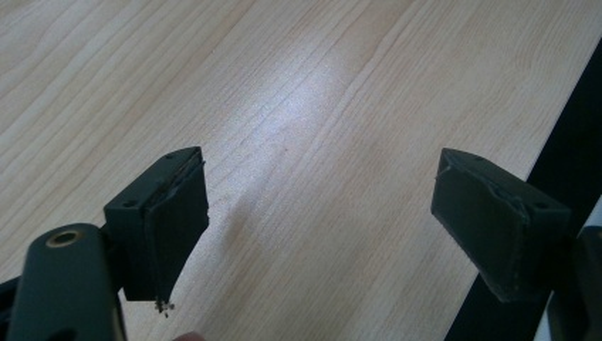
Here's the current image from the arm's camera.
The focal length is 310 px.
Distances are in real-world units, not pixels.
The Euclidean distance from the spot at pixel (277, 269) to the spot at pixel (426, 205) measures 2.7 inches.
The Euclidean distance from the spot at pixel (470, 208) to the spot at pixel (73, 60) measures 7.1 inches.
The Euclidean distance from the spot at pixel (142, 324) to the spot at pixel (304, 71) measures 5.0 inches.
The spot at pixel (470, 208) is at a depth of 3.3 inches.
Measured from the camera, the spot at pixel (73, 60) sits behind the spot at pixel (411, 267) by 0.9 inches.
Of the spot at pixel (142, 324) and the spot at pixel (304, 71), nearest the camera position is the spot at pixel (142, 324).
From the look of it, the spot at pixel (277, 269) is 4.9 inches from the camera.
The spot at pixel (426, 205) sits 5.2 inches from the camera.
